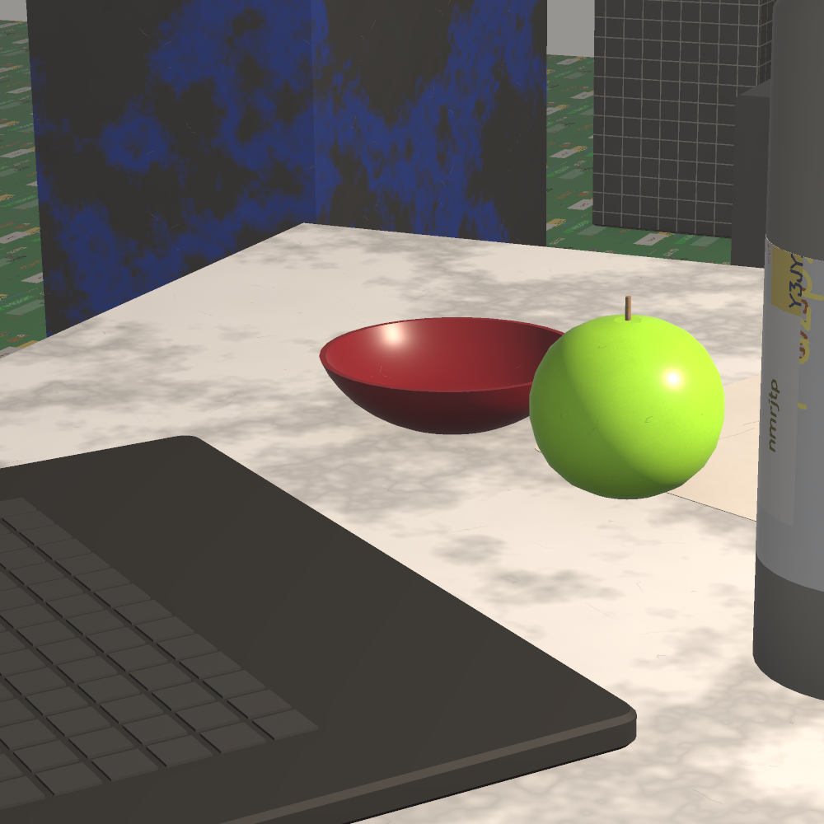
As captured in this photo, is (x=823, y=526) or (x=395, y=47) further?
(x=395, y=47)

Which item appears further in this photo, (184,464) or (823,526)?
(184,464)

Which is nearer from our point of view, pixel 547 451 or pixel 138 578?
pixel 138 578

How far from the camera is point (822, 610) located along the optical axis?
0.829m

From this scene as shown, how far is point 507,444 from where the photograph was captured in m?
1.110

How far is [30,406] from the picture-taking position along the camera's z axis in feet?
3.854

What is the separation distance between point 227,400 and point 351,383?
98mm

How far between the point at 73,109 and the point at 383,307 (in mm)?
1228

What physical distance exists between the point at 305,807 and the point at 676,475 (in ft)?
1.044

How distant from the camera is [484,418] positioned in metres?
1.100

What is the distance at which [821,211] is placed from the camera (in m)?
0.791

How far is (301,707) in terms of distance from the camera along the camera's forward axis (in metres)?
0.810

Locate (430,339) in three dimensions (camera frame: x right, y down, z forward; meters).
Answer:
(0.009, -0.036, 1.196)

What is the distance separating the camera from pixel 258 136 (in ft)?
7.904

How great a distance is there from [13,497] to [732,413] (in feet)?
1.138

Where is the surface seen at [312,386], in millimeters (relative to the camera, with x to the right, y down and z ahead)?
(-49, -13, 1201)

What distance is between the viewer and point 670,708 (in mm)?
834
